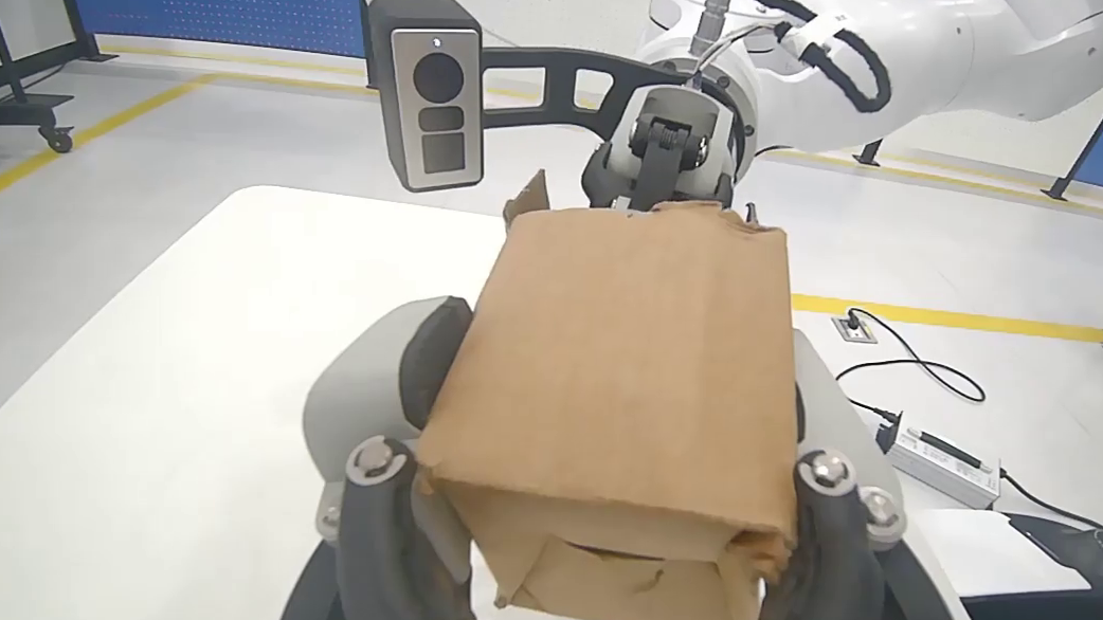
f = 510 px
Compute the depth of the cardboard at (610, 435) in camera coordinates. Reply in plain English. -> It's 3.5 in away.
What is the longest measurement of the cardboard at (610, 435)? Reply in plain English. -> 3.8 in, roughly.
Would the cardboard at (610, 435) go between two walls 1 in apart? Reply YES or NO. -> NO
